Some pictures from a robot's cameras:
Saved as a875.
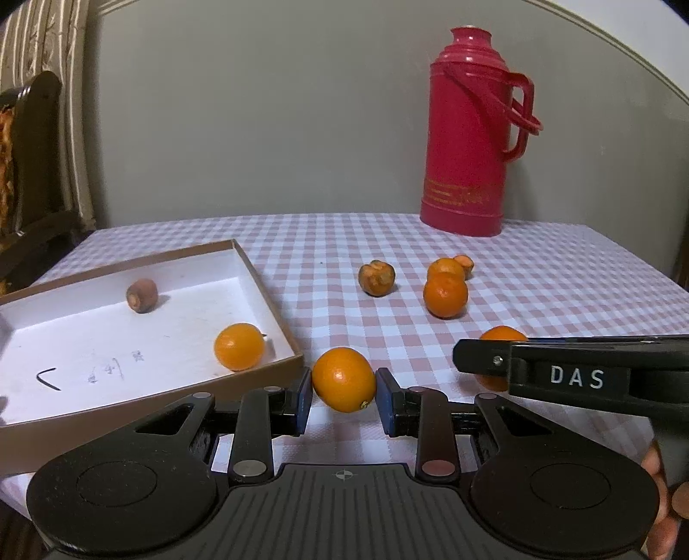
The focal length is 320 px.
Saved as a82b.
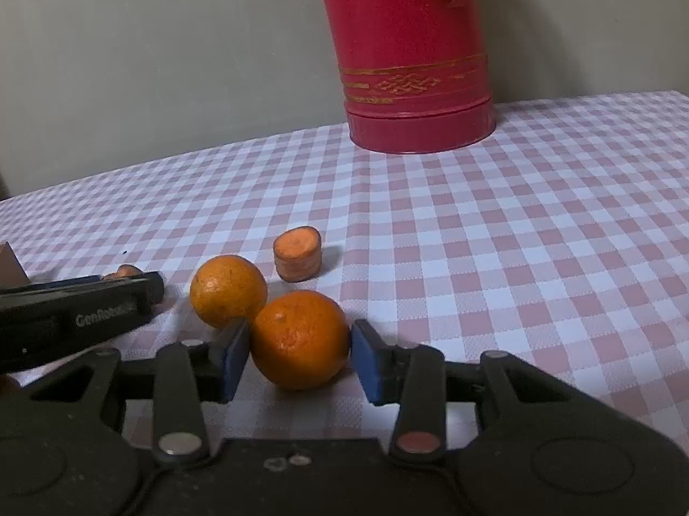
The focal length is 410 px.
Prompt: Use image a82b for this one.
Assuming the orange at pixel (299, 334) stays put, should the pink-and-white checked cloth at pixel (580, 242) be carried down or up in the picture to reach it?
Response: down

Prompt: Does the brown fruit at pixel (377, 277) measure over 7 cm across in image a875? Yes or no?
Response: no

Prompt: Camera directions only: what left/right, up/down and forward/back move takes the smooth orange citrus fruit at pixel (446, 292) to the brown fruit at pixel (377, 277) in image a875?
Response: left: 5.7 cm, then up: 1.5 cm, then forward: 3.6 cm

